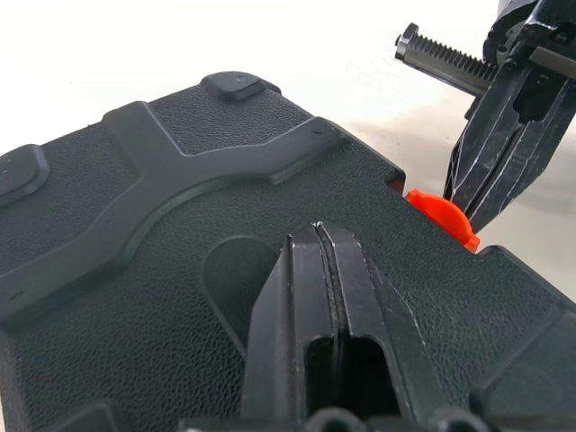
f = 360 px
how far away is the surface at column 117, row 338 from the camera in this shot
roughly 8.9 cm
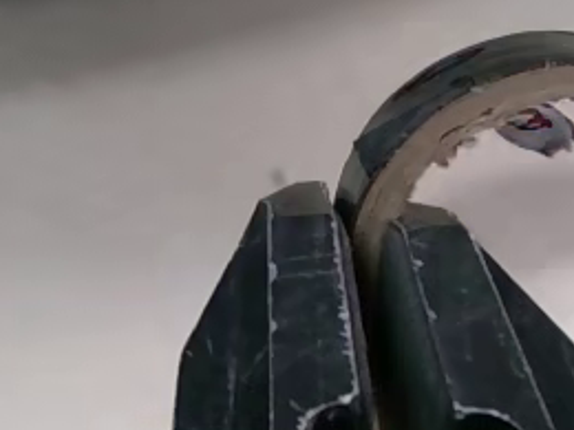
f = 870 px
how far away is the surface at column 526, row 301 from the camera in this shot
roughly 7.9 cm
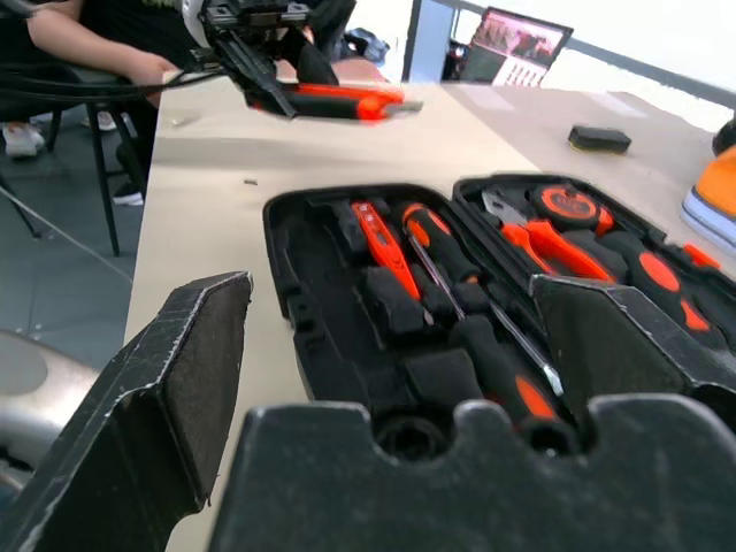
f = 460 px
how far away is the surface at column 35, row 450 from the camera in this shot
roughly 32.2 cm
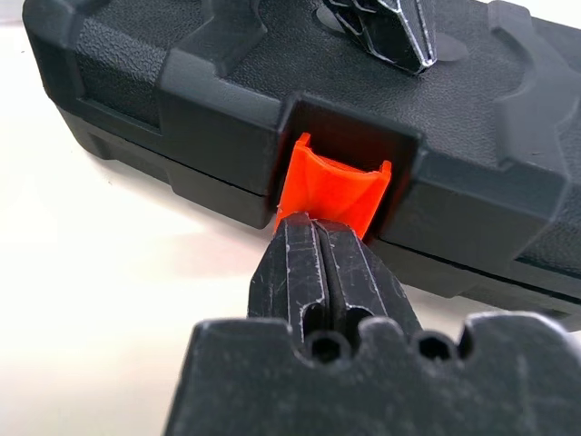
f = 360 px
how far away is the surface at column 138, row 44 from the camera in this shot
roughly 10.0 cm
